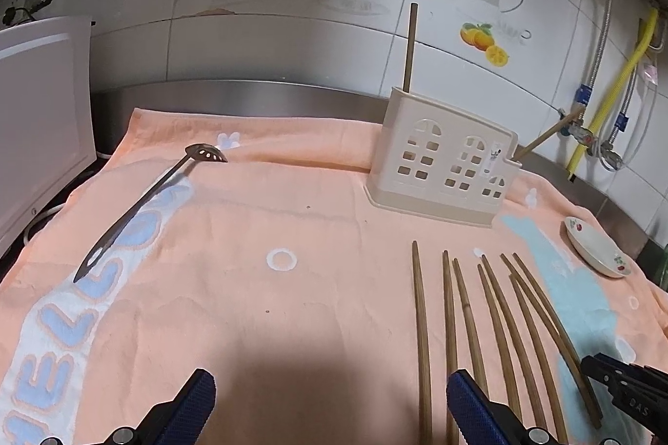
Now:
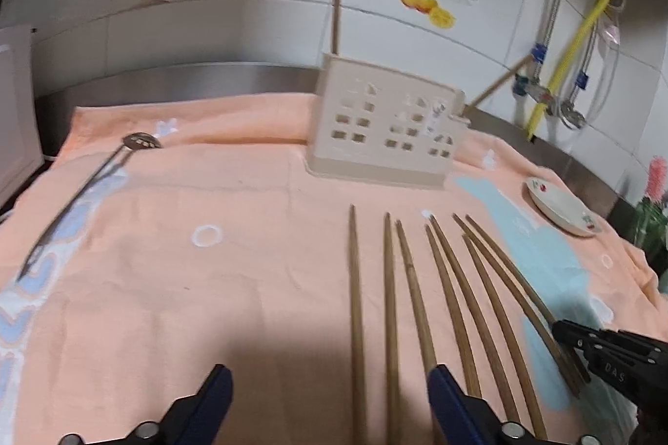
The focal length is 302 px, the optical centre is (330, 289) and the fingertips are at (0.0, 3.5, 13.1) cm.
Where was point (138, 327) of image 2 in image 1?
[218, 347]
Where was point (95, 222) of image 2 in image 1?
[166, 233]
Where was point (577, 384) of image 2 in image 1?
[599, 420]
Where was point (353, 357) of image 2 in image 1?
[420, 389]
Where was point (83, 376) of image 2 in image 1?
[158, 392]
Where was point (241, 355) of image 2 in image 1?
[323, 381]
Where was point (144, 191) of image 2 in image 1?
[216, 208]
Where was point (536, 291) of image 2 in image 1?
[568, 332]
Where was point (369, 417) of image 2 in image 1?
[433, 442]
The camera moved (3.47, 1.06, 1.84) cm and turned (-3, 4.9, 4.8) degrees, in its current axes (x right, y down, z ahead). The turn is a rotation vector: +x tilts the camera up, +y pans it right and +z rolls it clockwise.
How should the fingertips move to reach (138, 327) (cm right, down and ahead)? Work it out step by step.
Same point in image 1: (218, 347)
Lens distortion: too large to triangulate
Estimated depth ≈ 15.4 cm
Right of the camera ≈ -11.6 cm
Down from the camera ≈ 2.3 cm
From the fingertips = (right, down, depth) - fingertips = (-11.6, 2.3, 15.4) - (0.0, 3.5, 13.1) = (-11.6, -1.2, 2.3) cm
Would closing now pinch that exact spot? no
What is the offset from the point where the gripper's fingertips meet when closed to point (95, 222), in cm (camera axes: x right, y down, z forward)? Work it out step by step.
Same point in image 1: (166, 233)
Lens distortion: too large to triangulate
Estimated depth ≈ 19.4 cm
Right of the camera ≈ -20.0 cm
Down from the camera ≈ -5.7 cm
From the fingertips = (right, down, depth) - fingertips = (-20.0, -5.7, 19.4) - (0.0, 3.5, 13.1) = (-20.0, -9.2, 6.3) cm
Would closing now pinch that exact spot? no
